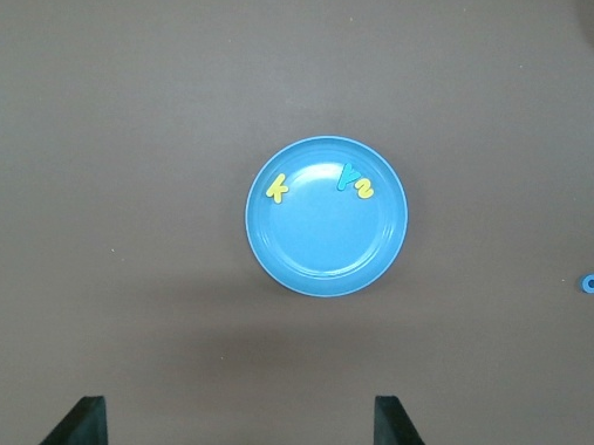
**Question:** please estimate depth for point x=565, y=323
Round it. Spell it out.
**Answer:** twenty-four inches

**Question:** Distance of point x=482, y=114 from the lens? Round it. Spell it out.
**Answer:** twenty-three inches

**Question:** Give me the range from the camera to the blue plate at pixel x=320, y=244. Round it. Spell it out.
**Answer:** twenty-three inches

